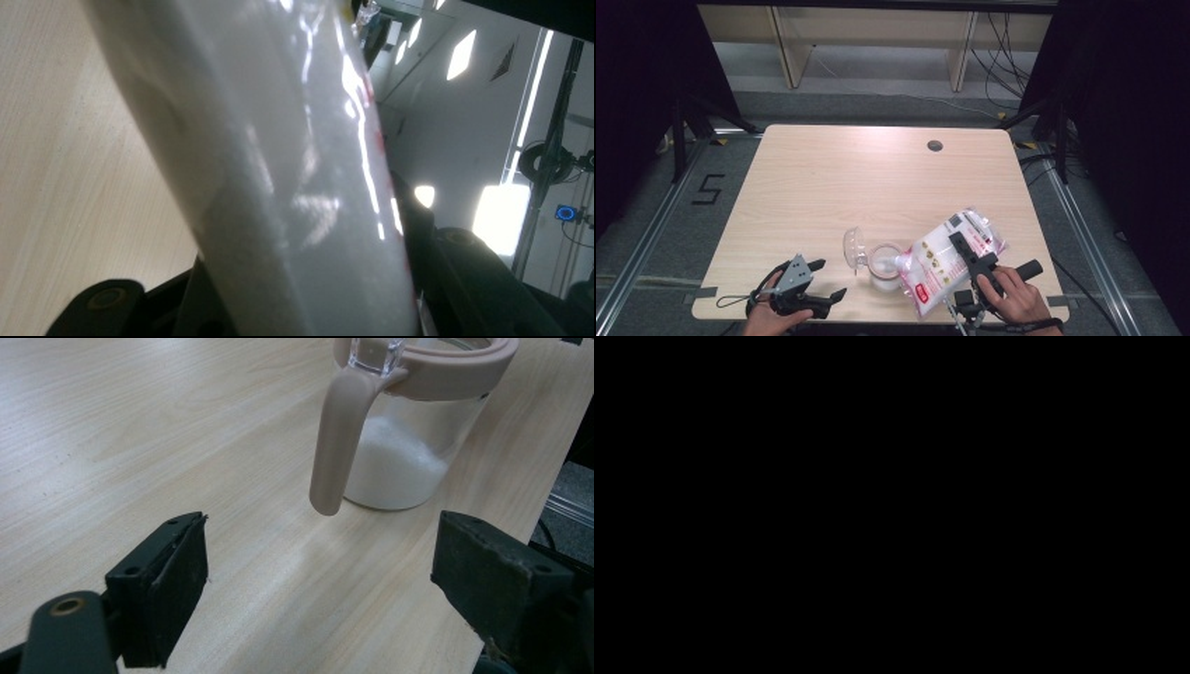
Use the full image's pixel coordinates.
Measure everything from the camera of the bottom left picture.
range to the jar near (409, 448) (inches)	6.0
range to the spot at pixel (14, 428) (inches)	8.3
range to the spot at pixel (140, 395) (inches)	9.9
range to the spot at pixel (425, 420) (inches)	5.5
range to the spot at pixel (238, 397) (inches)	10.1
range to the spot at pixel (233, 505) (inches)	7.1
